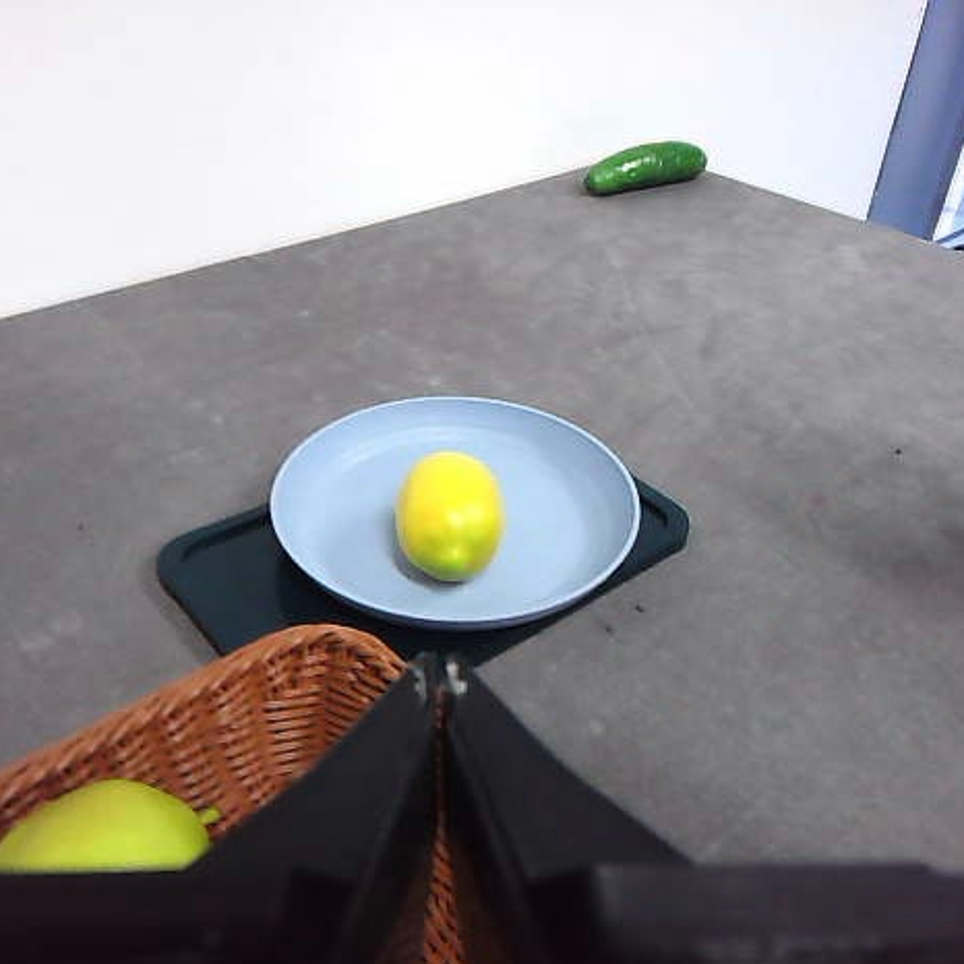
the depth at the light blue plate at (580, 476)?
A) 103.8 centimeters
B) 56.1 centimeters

B

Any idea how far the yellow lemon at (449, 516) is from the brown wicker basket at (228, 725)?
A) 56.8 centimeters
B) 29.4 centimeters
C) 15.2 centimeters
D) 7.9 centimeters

C

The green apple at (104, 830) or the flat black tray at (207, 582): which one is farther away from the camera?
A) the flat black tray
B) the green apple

A

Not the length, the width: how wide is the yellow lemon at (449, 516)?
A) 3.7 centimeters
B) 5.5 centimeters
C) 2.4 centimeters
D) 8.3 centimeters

B

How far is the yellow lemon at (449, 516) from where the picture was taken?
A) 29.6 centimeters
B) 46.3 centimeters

B

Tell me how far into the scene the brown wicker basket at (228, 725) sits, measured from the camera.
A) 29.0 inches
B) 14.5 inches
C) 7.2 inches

B

